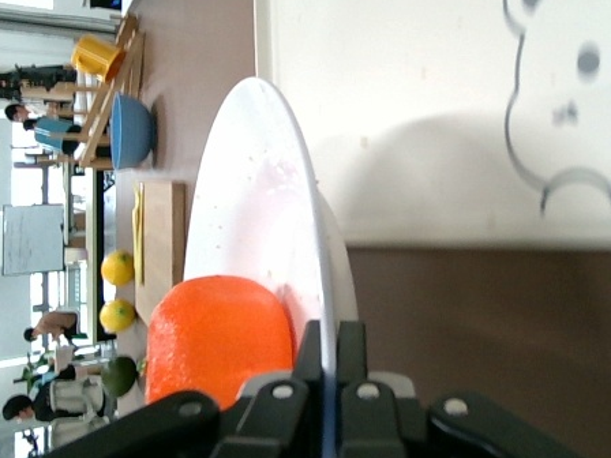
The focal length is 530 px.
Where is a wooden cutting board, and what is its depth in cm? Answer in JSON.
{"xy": [162, 233], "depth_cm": 74.2}
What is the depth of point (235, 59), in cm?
51.5
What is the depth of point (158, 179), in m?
0.86
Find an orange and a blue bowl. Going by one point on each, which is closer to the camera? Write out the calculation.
Orange: pixel (221, 330), depth ≈ 21.2 cm
Blue bowl: pixel (132, 124), depth ≈ 86.1 cm
Comparison: 21.2 < 86.1
Closer to the camera: orange
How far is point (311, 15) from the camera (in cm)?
36.6
